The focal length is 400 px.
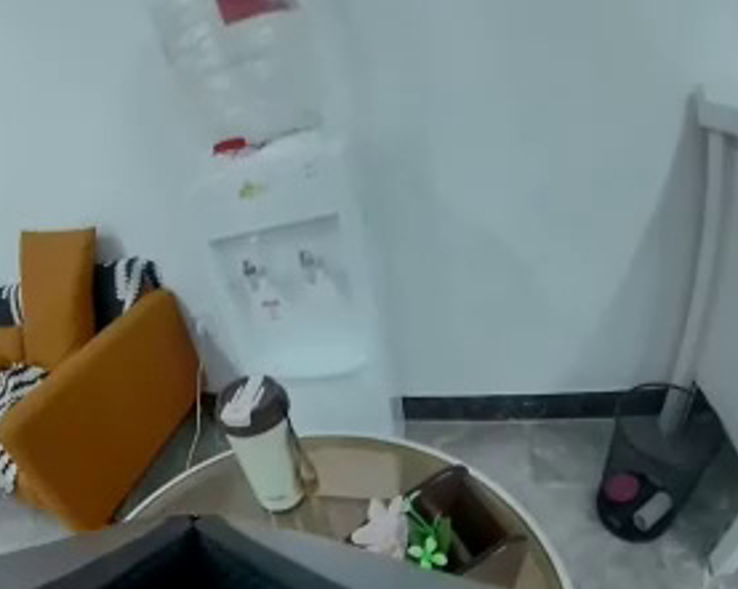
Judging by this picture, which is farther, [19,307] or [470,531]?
[19,307]

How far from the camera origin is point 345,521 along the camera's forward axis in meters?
0.52

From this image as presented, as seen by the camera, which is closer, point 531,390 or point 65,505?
point 65,505

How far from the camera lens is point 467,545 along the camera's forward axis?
0.38 meters

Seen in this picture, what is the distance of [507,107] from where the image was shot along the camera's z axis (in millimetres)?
832

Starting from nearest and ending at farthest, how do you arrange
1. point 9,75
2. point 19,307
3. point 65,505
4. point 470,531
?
point 470,531 < point 65,505 < point 9,75 < point 19,307

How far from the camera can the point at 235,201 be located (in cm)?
65.5

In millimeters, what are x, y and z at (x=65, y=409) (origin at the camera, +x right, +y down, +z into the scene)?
(-658, 260, 696)

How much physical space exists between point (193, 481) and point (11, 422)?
1.463 ft

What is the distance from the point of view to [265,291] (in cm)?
75.2

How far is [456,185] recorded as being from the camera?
3.011 ft

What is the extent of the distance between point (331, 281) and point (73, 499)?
784 mm

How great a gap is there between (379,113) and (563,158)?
39.2 centimetres

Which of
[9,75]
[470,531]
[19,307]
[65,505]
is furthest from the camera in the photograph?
[19,307]

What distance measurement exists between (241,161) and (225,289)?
24.6 centimetres

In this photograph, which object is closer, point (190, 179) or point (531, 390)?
point (190, 179)

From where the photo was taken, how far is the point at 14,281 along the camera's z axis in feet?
3.82

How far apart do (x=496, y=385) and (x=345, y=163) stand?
0.77 metres

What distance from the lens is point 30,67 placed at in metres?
0.81

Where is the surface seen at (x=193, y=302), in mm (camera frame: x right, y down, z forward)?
(-518, 20, 1131)

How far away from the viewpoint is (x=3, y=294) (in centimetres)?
117.1

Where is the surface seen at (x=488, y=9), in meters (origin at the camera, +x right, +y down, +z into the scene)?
(0.268, -0.541, 0.747)

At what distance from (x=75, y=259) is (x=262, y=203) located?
2.468ft
